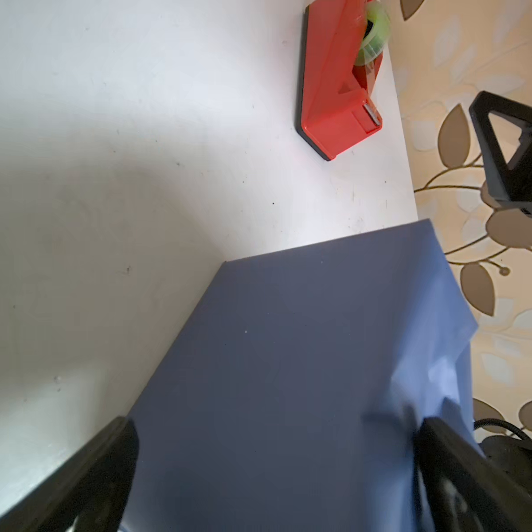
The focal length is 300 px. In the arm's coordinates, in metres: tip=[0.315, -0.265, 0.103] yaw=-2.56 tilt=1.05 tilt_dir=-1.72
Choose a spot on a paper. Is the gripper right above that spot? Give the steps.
Paper: at (291, 368)
Spot straight below the gripper: (275, 437)
Offset right in the picture ≈ 0.013 m
Offset up in the picture ≈ 0.019 m
Picture right, in the arm's axes = (cos(yaw), sin(yaw)) = (cos(-2.56), sin(-2.56)) = (-0.836, -0.549)
Picture up, in the arm's axes = (-sin(yaw), cos(yaw)) = (0.549, -0.836)
Move = offset right * picture right + offset up * picture up = 0.013 * (-0.836, -0.549) + 0.019 * (0.549, -0.836) = (0.000, -0.023) m
New position = tip + move = (0.315, -0.265) + (0.000, -0.023) = (0.315, -0.288) m
Length of the move = sqrt(0.000^2 + (-0.023)^2) = 0.023 m
Lined up (within 0.02 m)? 0.023 >= 0.02, so no
